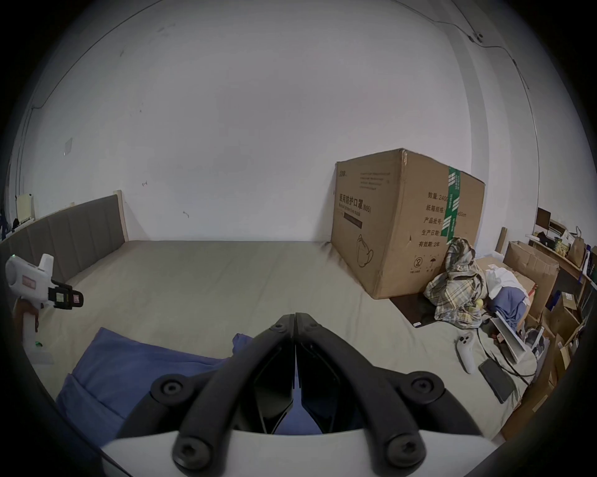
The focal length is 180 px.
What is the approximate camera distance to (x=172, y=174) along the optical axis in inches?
34.06

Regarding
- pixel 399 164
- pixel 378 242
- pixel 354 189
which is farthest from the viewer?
pixel 354 189

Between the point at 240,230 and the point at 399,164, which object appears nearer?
the point at 399,164

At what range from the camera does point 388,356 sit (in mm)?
331

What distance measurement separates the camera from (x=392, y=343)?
1.200 ft

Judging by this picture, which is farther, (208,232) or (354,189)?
(208,232)

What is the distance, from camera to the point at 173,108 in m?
0.718

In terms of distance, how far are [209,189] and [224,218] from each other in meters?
0.194

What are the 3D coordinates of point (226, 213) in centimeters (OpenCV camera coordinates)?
(-42.9, -15.3, 99.1)

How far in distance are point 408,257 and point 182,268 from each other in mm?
891

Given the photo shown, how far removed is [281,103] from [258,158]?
359 mm

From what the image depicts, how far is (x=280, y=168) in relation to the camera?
0.945 metres

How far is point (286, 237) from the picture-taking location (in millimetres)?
1083

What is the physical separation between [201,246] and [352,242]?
2.679ft

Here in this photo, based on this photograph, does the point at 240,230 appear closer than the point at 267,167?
No

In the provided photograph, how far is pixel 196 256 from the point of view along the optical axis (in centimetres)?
78.2

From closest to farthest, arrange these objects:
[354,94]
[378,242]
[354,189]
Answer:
[378,242] < [354,189] < [354,94]

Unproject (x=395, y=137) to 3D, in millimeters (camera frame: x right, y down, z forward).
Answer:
(641, -673, 925)

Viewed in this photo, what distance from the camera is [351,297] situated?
565 millimetres

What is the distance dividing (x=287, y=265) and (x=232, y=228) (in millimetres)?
474

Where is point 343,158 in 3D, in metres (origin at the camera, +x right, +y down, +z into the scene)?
(0.263, -0.477, 0.961)

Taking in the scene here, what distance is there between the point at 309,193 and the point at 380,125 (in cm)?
65.2

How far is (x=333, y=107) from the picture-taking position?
845 mm
